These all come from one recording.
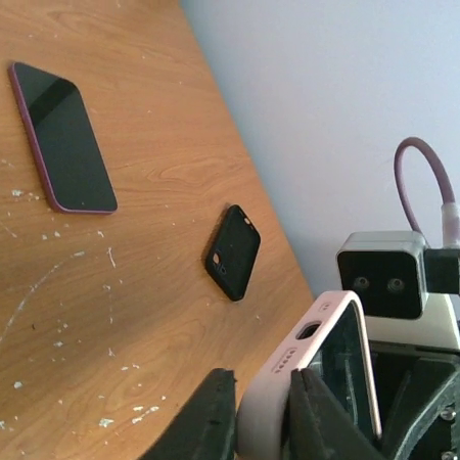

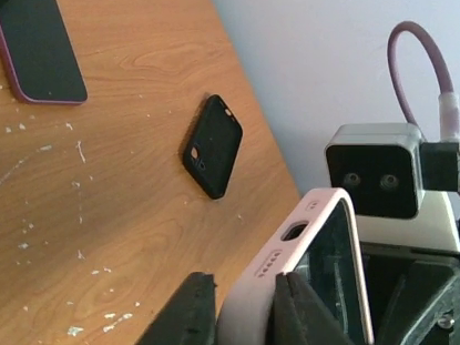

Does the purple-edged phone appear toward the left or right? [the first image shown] Left.
